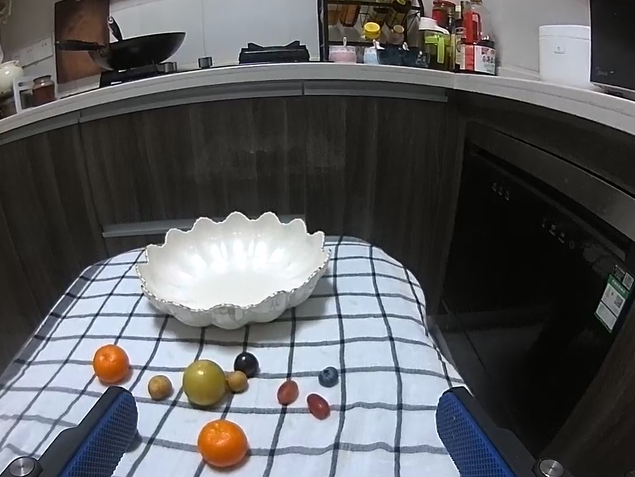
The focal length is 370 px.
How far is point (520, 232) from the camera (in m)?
0.580
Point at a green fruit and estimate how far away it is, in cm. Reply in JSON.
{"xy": [204, 379], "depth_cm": 35.2}
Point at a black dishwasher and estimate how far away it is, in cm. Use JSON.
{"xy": [550, 247], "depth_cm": 48.5}
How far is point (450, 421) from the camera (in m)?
0.097
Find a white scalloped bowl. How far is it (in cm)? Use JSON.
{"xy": [237, 271], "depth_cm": 59.9}
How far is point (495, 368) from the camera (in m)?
0.695
